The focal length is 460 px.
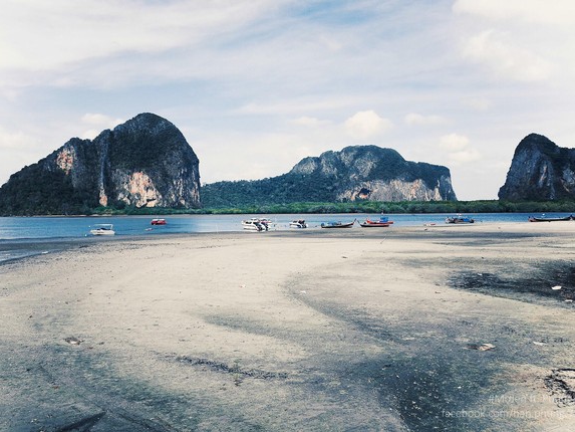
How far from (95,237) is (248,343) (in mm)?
58074

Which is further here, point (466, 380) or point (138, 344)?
point (138, 344)

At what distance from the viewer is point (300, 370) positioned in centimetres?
825

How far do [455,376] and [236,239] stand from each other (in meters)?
44.4

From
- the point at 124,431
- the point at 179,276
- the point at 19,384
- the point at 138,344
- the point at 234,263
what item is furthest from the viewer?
the point at 234,263

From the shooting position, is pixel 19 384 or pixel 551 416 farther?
pixel 19 384

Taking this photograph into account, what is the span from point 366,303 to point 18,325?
32.6ft

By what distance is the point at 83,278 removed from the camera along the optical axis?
20.5 m

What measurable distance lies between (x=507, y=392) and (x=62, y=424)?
6.50 m

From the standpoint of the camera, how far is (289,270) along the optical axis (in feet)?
74.8

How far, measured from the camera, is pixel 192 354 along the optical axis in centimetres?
927

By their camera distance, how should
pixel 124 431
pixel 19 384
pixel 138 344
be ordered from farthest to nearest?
pixel 138 344 > pixel 19 384 > pixel 124 431

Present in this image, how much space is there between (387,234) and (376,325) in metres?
48.2

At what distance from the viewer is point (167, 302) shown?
14.9 meters

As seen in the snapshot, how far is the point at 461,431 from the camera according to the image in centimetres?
589

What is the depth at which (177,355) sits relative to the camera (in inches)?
362

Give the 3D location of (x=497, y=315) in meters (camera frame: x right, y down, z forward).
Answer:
(5.74, 2.74, 12.71)

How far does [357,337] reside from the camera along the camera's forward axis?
10590mm

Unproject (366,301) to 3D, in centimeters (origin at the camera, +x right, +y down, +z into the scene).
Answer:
(255, 277, 1486)

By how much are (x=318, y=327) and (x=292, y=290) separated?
5.59 metres

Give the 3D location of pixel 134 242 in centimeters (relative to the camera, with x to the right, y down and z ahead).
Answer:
(-1614, 283, 4807)

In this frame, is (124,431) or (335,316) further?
(335,316)

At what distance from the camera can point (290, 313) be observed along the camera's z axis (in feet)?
43.2
